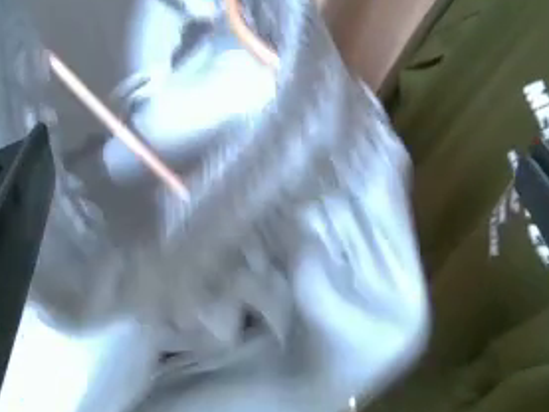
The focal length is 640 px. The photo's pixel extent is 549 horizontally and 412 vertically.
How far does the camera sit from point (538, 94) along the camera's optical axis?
1.593 feet

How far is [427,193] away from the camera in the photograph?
2.042 feet

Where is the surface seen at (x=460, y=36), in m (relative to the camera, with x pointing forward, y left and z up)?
(0.601, -0.173, 0.158)

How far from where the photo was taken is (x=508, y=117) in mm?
520

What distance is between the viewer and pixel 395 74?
72.0 centimetres

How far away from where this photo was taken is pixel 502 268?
1.601ft

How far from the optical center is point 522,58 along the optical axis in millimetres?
509

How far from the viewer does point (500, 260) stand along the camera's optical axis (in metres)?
0.49

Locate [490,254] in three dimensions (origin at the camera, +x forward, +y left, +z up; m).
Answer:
(0.503, -0.165, -0.038)

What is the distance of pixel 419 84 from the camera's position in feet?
2.21

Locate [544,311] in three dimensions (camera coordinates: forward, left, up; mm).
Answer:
(432, -177, -70)

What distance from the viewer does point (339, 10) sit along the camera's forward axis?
77.6cm
